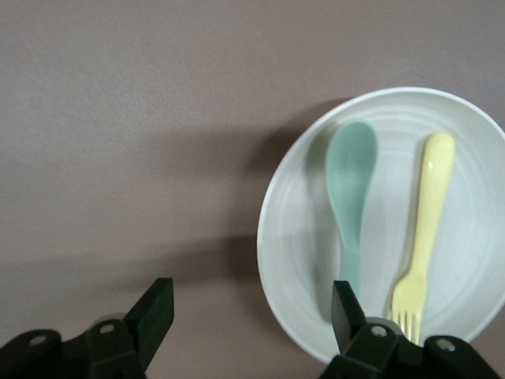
- claw alignment to the spoon: 6.2 centimetres right / 7.7 centimetres up
- claw alignment to the round off-white plate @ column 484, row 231: 17.6 centimetres right / 1.4 centimetres up
- claw alignment to the fork: 12.9 centimetres right / 7.2 centimetres up
- remaining stroke from the fingertips to the fork: 7.8 centimetres
- the spoon approach depth from fingertips: 5.6 centimetres
